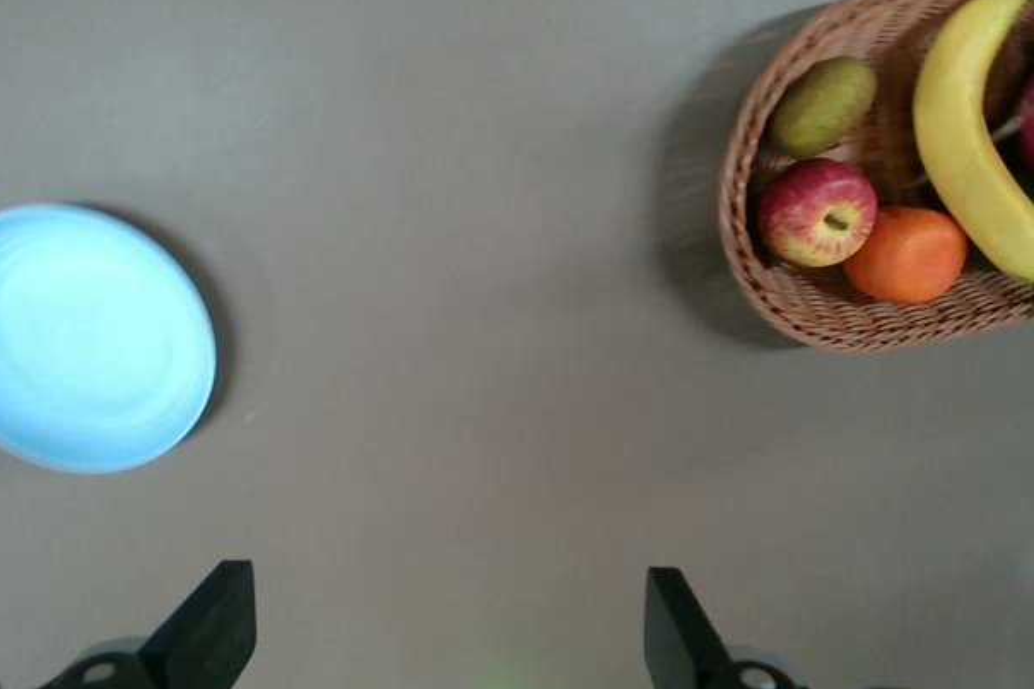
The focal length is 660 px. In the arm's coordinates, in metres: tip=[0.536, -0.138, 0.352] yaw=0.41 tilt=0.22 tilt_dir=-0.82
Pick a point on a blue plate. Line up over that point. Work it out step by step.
Blue plate: pixel (74, 339)
Spot straight below the gripper: (442, 298)
Error right in the image ≈ -0.275 m
Error up in the image ≈ -0.021 m
Image right, in the arm's axes = (cos(yaw), sin(yaw)) = (cos(0.41), sin(0.41)) = (0.917, 0.399)
Image up, in the arm's axes = (-sin(yaw), cos(yaw)) = (-0.399, 0.917)
Move = error right × image right + error up × image up = -0.275 × (0.917, 0.399) + (-0.021) × (-0.399, 0.917) = (-0.244, -0.129) m
Target = tip + move = (0.536, -0.138) + (-0.244, -0.129) = (0.292, -0.267) m
Distance to move = √((-0.244)² + (-0.129)²) = 0.276 m
Lined up already (within 0.02 m)? 0.276 ≥ 0.02, so no
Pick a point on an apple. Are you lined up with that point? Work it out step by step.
Apple: pixel (817, 211)
Spot straight below the gripper: (442, 298)
Error right in the image ≈ 0.244 m
Error up in the image ≈ 0.068 m
Image right, in the arm's axes = (cos(yaw), sin(yaw)) = (cos(0.41), sin(0.41)) = (0.917, 0.399)
Image up, in the arm's axes = (-sin(yaw), cos(yaw)) = (-0.399, 0.917)
Move = error right × image right + error up × image up = 0.244 × (0.917, 0.399) + 0.068 × (-0.399, 0.917) = (0.197, 0.160) m
Target = tip + move = (0.536, -0.138) + (0.197, 0.160) = (0.733, 0.022) m
Distance to move = √(0.197² + 0.160²) = 0.254 m
Lined up (within 0.02 m)? 0.254 ≥ 0.02, so no
